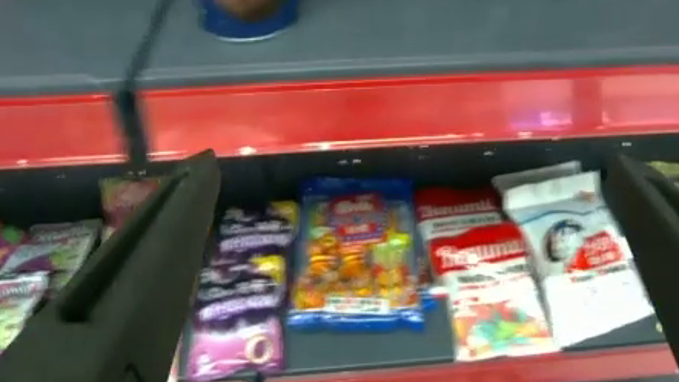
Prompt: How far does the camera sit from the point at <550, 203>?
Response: 66.9 cm or so.

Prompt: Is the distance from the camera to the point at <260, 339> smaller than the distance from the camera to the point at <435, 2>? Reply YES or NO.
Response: NO.

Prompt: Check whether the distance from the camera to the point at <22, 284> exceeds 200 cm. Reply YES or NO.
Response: NO.

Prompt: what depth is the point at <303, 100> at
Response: It's about 29.1 cm away.

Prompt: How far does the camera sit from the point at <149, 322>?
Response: I'd say 9.0 cm.

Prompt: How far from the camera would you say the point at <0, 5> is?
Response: It's roughly 36.7 cm from the lens.

